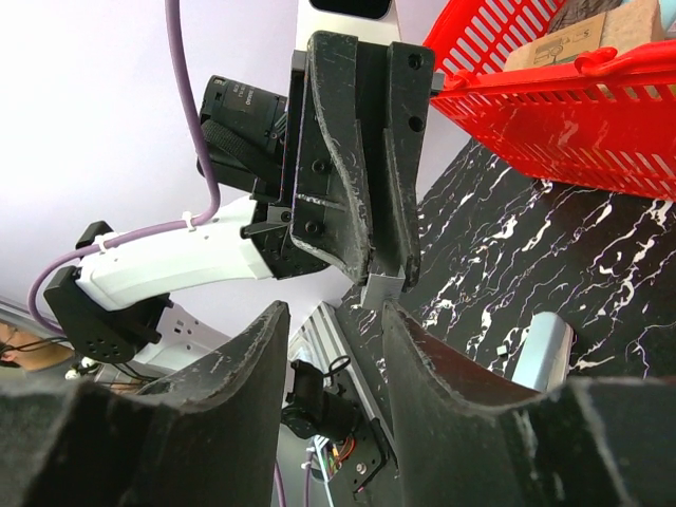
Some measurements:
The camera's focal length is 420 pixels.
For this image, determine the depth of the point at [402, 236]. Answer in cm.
14.9 centimetres

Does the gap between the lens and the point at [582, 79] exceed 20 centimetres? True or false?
true

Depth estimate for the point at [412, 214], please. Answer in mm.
156 millimetres

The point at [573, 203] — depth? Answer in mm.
528 millimetres

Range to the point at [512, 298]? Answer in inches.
20.8 inches

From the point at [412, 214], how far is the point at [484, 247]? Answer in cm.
49.1 centimetres

